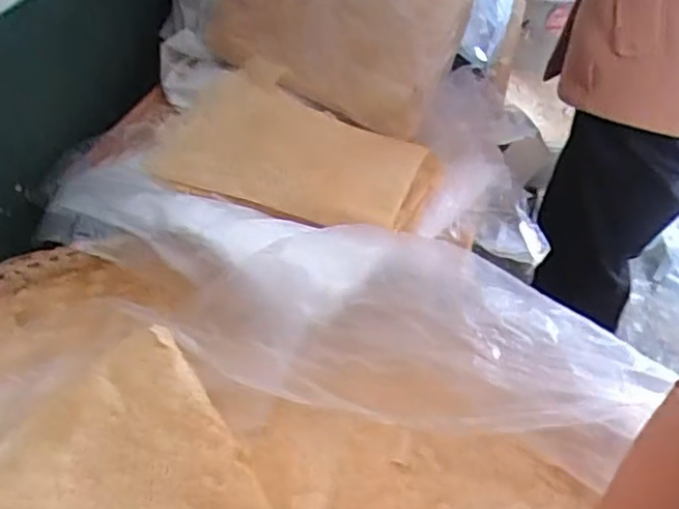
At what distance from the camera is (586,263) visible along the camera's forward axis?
1054 mm

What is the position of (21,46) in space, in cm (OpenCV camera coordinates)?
(-32.9, -21.5, 70.5)

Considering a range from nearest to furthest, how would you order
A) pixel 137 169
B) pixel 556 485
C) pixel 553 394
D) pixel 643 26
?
pixel 553 394 → pixel 556 485 → pixel 137 169 → pixel 643 26

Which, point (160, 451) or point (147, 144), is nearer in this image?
point (160, 451)

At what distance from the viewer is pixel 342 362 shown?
53.7cm

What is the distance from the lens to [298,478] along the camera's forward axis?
0.558m

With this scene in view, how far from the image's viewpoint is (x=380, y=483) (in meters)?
0.562

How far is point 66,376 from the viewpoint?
1.906 ft

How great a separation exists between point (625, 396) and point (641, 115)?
1.653 ft

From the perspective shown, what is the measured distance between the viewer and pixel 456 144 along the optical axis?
33.43 inches

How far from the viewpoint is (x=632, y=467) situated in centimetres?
39.8

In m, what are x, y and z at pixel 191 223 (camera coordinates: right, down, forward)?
(-0.140, -0.029, 0.644)

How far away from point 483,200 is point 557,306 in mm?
222

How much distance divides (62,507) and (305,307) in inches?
9.11

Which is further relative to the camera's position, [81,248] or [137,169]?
[137,169]

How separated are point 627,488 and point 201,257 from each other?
1.316 ft

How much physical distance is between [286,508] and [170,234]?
0.871 ft

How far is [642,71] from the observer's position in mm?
857

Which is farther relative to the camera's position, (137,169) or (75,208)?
(137,169)

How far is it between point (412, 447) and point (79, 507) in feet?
0.869

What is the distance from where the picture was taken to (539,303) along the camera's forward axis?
0.576m

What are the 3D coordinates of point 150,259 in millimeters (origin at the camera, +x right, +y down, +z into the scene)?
(-178, 5, 645)

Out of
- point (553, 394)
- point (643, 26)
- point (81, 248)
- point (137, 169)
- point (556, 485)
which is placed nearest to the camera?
point (553, 394)
